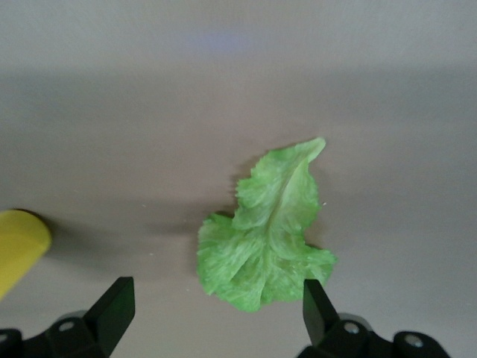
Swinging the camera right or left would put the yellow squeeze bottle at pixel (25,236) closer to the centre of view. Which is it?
left

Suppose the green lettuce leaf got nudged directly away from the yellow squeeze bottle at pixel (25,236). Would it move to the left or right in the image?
right

